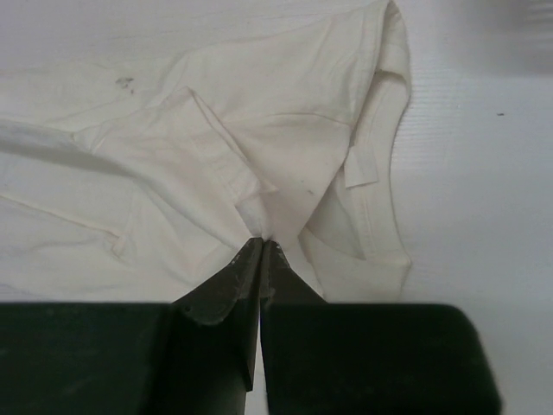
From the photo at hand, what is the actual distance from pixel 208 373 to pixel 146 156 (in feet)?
0.90

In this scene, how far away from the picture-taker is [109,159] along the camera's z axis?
315 millimetres

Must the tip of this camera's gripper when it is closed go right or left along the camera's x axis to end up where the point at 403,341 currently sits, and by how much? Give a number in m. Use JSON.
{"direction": "right", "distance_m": 0.018}

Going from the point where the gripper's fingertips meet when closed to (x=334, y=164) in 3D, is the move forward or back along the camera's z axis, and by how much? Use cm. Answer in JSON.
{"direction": "forward", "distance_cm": 11.4}

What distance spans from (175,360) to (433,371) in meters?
0.03

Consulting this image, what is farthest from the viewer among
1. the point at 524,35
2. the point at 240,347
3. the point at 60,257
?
the point at 60,257

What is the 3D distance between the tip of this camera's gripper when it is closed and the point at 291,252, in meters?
0.13

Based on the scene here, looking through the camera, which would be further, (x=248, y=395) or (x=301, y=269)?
(x=301, y=269)

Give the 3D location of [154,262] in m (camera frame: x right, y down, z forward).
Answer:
(-0.118, 0.048, 0.324)

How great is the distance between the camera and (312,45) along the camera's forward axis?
27.2cm

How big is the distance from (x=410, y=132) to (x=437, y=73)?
46mm

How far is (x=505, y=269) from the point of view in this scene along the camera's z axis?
23.8cm

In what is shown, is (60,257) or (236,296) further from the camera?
(60,257)

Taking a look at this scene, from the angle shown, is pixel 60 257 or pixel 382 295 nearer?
pixel 382 295

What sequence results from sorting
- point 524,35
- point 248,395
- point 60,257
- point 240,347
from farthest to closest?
1. point 60,257
2. point 524,35
3. point 248,395
4. point 240,347

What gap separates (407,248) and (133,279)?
0.838ft

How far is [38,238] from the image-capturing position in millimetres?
369

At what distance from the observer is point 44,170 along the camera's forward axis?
14.57 inches

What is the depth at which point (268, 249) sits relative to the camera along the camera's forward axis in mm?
131

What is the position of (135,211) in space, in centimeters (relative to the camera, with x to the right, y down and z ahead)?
(-13.9, -0.1, 33.2)

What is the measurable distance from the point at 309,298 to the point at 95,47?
37.9cm

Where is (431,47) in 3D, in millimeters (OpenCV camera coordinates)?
(115, -122, 249)

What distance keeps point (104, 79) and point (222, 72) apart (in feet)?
0.44

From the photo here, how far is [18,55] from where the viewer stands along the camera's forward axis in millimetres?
379

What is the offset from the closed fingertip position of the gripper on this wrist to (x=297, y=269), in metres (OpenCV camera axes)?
(0.023, 0.030, 0.128)

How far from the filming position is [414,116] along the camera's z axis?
254 millimetres

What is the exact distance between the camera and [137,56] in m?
0.33
